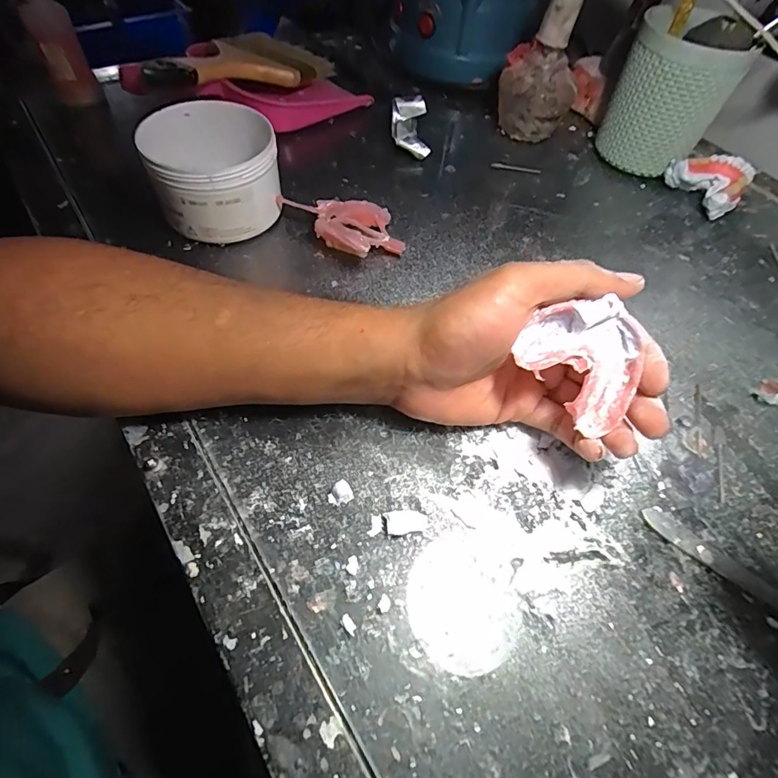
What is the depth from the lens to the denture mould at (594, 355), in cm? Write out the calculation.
Edge pixels: (532, 315), (625, 418)
Physical span across the view ≈ 6.9 cm
Span in the image = √((625 - 532)² + (418 - 315)²) = 139 px
Focal length ≈ 460 px
Depth = focal length × physical span / span in the image = 460 × 6.9 / 139 = 22.8 cm
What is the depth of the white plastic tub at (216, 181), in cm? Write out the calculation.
Edge pixels: (137, 149), (278, 150)
Physical span across the view ≈ 10.5 cm
Span in the image = √((278 - 137)² + (150 - 149)²) = 141 px
Depth = focal length × physical span / span in the image = 460 × 10.5 / 141 = 34.3 cm
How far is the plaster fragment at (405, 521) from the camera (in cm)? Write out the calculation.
Edge pixels: (385, 526), (427, 518)
Physical span across the view ≈ 2.3 cm
Span in the image = √((427 - 385)² + (526 - 518)²) = 43 px
Depth = focal length × physical span / span in the image = 460 × 2.3 / 43 = 24.6 cm
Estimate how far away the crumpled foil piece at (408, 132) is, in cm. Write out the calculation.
Edge pixels: (414, 96), (420, 160)
Physical span across the view ≈ 6.2 cm
Span in the image = √((420 - 414)² + (160 - 96)²) = 64 px
Depth = focal length × physical span / span in the image = 460 × 6.2 / 64 = 44.6 cm
